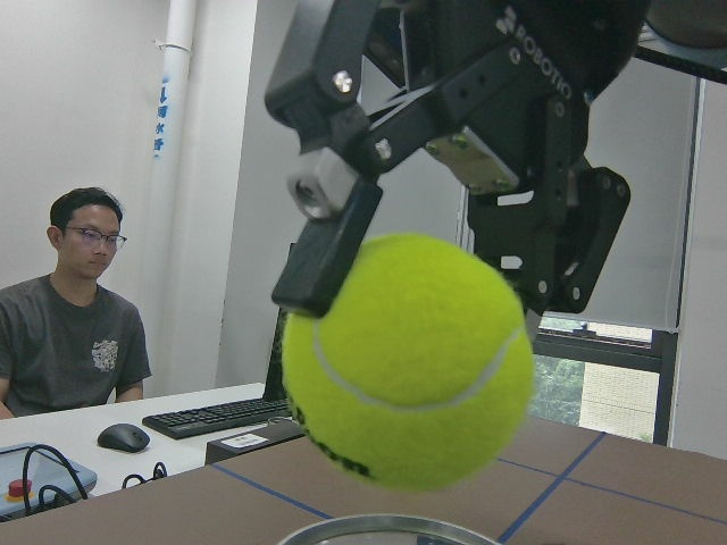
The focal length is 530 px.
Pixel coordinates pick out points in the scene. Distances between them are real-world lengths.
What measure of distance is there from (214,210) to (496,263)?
91.84 inches

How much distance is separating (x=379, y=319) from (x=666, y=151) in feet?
8.511

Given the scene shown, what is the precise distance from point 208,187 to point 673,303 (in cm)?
211.1

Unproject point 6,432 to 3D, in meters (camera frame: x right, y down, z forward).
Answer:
(-0.735, 0.324, 1.078)

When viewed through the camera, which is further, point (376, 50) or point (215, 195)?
point (215, 195)

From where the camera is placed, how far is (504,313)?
5.43 inches

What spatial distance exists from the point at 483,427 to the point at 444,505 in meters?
0.635

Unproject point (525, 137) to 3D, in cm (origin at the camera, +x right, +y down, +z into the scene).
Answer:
(5.5, -4.6, 17.9)

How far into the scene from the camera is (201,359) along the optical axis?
2381 mm

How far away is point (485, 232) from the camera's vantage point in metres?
0.201

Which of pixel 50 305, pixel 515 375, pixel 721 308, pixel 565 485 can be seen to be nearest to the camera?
pixel 515 375

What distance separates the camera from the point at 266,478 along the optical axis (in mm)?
735

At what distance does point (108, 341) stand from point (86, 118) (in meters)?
1.289

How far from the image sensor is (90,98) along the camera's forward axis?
7.819ft

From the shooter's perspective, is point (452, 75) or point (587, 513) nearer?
point (452, 75)

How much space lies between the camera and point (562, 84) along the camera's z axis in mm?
185

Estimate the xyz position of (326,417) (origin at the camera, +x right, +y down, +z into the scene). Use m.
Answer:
(-0.009, 0.037, 0.136)

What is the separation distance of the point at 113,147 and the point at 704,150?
2584mm

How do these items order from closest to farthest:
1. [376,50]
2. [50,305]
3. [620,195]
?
[376,50]
[620,195]
[50,305]

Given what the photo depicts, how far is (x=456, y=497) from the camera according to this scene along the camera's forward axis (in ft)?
2.413

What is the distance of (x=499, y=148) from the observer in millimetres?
172

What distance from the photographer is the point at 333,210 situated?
0.454 feet
